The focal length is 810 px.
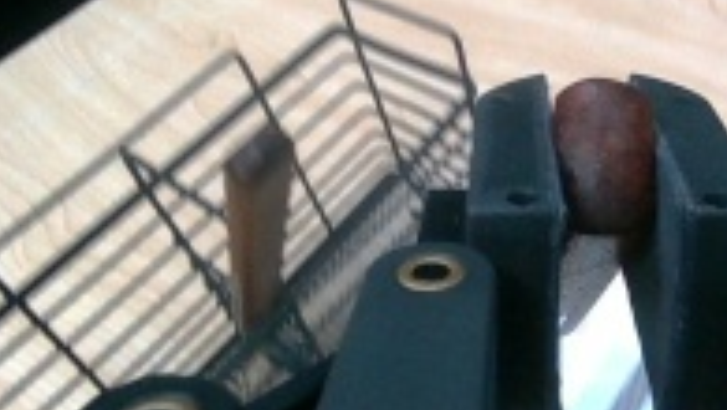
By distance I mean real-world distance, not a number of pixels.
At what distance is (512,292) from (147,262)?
0.414m

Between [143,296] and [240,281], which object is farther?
[143,296]

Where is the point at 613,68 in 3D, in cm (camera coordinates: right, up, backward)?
(14.9, 8.1, -46.3)

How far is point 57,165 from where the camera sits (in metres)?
0.547

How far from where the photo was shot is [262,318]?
264 mm

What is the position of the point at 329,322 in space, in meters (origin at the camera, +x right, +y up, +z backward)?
(-0.014, -0.056, -0.408)

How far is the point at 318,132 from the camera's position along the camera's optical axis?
1.635 ft

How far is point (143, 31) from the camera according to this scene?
623 mm

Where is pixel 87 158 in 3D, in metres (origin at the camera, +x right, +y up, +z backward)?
(-0.169, 0.031, -0.544)

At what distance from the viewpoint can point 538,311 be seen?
78 millimetres

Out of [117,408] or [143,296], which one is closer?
[117,408]

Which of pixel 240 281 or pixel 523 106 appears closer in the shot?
pixel 523 106

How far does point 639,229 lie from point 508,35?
0.438 meters

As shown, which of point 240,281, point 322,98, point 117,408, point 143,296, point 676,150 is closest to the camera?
point 117,408

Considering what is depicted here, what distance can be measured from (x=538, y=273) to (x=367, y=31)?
48.8 centimetres

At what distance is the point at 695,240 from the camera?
0.239 ft

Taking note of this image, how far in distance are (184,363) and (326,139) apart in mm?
148

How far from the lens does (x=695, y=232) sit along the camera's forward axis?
73mm

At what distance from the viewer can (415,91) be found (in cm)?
49.9

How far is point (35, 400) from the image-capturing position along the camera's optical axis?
0.434 m

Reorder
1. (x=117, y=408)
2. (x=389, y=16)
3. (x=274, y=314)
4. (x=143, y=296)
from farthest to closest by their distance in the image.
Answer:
(x=389, y=16) → (x=143, y=296) → (x=274, y=314) → (x=117, y=408)

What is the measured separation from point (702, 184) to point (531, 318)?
0.021 metres

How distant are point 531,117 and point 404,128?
0.388m
